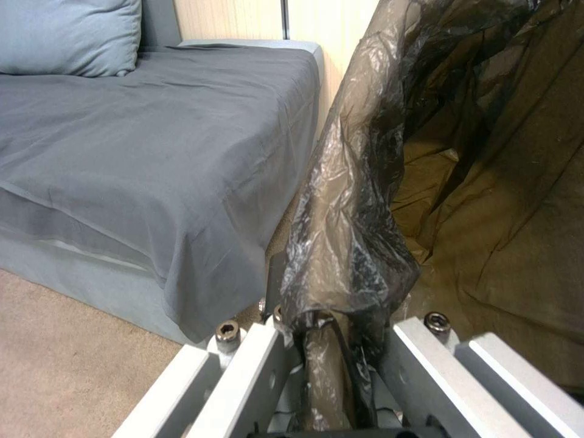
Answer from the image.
> Which is the closer of the two, the spot at pixel (72,123) or the spot at pixel (84,164)?
The spot at pixel (84,164).
> Where along the depth axis is the spot at pixel (77,229), counting from the camera?
48.4 cm.
> Tell me the distance from the viewpoint to the spot at pixel (104,72).
85.6 cm.
> does the spot at pixel (24,148) exceed 100 cm in distance from the camera
No.
> Camera-wise, the spot at pixel (163,229) or the spot at pixel (46,79), which is closer?
The spot at pixel (163,229).
> What is the true 3D distance from the spot at pixel (104,72) to the spot at pixel (84,164)?
49.0 cm.
> how far is the spot at pixel (46,79) from the spot at pixel (163,229) in real life
77.9 cm.
